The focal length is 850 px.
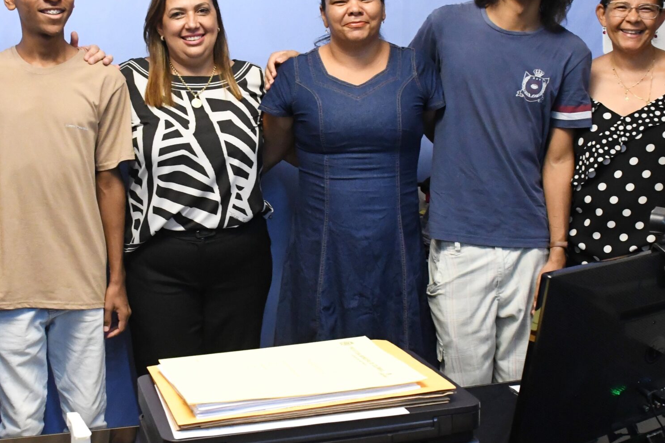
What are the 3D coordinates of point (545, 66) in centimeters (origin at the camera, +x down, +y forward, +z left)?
(-43, 235, -59)

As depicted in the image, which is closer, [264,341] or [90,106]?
[90,106]

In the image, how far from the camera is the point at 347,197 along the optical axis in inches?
90.7

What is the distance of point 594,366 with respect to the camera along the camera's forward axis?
1166 millimetres

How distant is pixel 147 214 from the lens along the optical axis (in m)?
2.35

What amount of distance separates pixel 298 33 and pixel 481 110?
0.83 metres

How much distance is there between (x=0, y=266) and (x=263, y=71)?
96 cm

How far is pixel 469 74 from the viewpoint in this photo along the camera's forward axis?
2356mm

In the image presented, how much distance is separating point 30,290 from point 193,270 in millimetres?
440

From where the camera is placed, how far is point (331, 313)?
2.37 m

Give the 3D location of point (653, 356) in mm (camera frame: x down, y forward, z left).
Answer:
(192, 1225, -456)

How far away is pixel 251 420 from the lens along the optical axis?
1.08 metres

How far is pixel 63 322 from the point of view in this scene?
238cm

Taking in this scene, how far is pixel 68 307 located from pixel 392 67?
111cm

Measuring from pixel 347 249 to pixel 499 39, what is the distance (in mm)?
726

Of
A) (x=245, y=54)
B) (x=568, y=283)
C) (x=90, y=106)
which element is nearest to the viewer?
(x=568, y=283)

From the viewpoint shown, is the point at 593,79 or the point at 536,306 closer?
the point at 536,306

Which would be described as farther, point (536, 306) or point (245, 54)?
point (245, 54)

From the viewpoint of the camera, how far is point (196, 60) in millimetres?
2408

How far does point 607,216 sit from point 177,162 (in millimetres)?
1199

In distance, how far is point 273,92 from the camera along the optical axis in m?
2.39

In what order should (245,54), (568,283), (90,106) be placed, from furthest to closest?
(245,54)
(90,106)
(568,283)

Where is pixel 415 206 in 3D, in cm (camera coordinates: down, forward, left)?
(-4, 239, -23)
